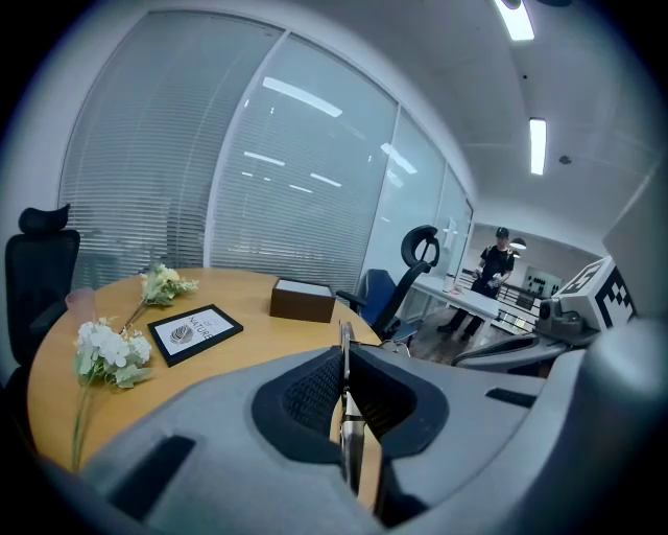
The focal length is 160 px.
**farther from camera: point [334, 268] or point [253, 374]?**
point [334, 268]

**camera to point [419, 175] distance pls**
roughly 1.396 meters

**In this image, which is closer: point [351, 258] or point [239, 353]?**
point [239, 353]

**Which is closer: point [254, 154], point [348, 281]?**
point [254, 154]

